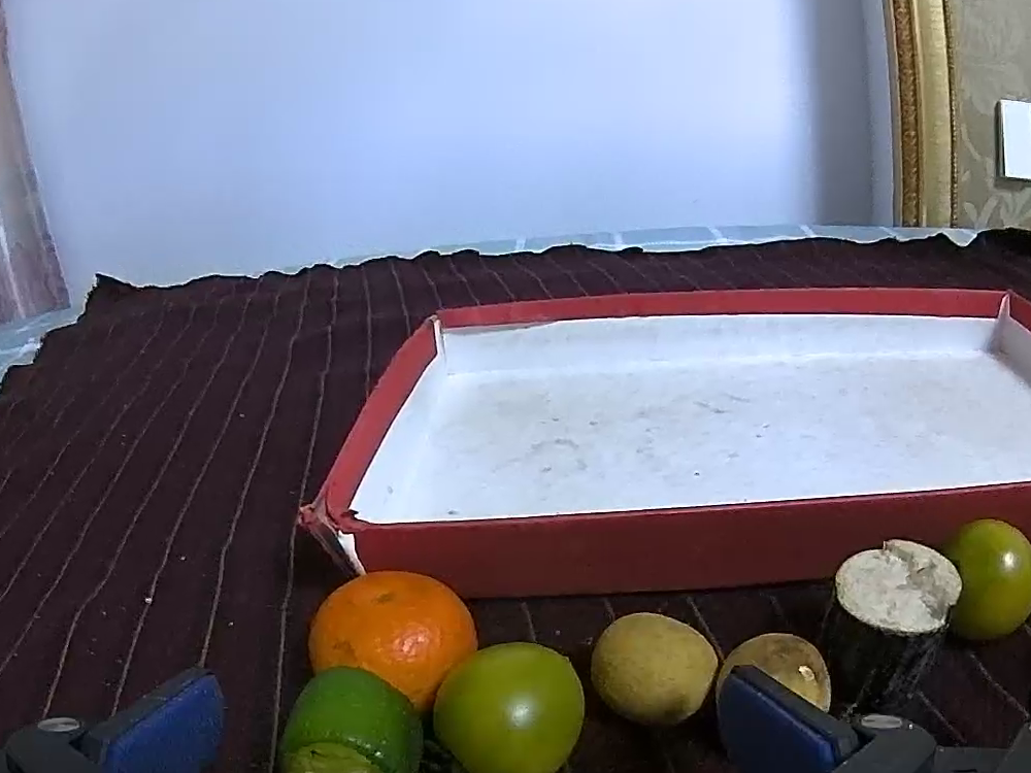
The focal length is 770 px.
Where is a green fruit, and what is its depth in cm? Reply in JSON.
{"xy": [510, 708], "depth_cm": 16.0}
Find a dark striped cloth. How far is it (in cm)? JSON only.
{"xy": [98, 532], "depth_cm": 29.8}
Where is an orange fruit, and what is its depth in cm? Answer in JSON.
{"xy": [402, 630], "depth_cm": 18.4}
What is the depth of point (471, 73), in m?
0.85
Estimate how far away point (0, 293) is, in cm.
104.8
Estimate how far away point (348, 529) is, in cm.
21.6
